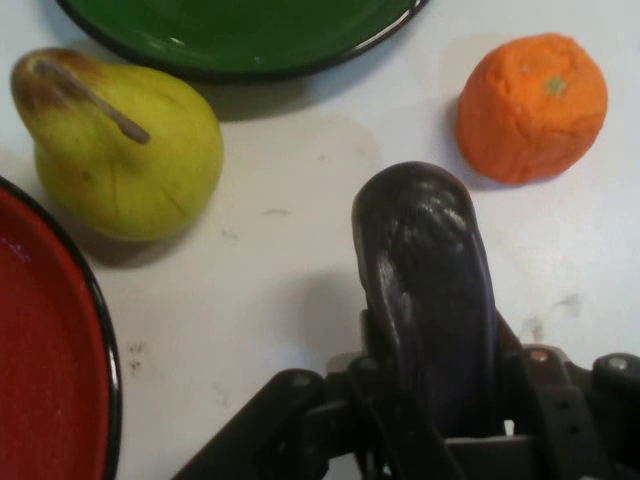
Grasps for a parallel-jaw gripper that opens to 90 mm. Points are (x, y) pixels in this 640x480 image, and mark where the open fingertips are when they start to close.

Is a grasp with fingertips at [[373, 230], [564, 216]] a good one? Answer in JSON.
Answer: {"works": false, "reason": "misses"}

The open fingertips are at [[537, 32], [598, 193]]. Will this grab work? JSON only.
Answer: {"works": true}

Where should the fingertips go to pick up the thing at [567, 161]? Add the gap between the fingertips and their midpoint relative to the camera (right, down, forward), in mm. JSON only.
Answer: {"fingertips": [[446, 73], [603, 167]], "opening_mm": 83, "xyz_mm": [93, -55, 280]}

